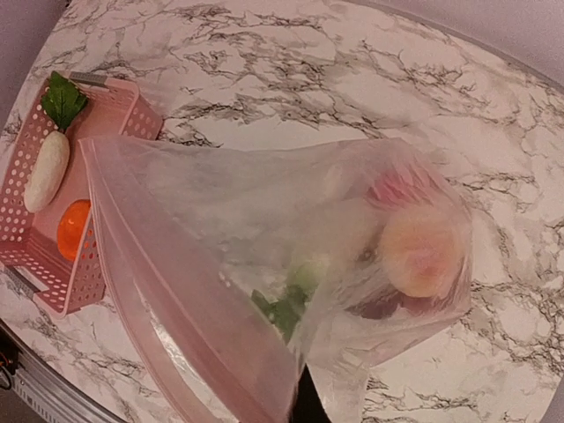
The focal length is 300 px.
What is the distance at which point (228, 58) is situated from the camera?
15.11 inches

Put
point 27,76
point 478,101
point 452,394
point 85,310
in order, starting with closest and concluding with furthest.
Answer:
point 452,394, point 478,101, point 85,310, point 27,76

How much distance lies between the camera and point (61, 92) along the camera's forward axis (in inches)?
13.68

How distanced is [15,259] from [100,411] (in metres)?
0.264

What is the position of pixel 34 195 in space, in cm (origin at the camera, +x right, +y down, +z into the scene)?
(-35.1, -2.0, 34.9)

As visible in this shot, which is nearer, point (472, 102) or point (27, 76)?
point (472, 102)

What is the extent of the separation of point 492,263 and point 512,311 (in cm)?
7.5

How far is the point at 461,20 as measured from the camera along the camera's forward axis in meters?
0.336

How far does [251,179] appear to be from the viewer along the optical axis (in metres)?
0.353

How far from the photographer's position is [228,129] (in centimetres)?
36.9

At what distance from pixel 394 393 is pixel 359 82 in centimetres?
39.0

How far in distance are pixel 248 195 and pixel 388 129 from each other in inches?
7.33

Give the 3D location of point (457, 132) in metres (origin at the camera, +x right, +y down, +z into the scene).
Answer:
(0.233, -0.097, 0.331)

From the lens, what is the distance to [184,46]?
1.305 ft

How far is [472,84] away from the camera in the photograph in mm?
335

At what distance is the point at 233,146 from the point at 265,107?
0.064 m

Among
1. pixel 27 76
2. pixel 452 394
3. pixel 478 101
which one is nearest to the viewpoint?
pixel 452 394

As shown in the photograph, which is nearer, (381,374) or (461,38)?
(381,374)

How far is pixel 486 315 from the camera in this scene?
0.978 feet

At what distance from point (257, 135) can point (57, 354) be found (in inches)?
18.22

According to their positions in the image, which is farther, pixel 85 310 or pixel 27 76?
pixel 27 76

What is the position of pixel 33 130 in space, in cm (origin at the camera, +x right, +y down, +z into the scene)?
(-36.3, -11.7, 34.7)

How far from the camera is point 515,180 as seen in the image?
0.313 metres
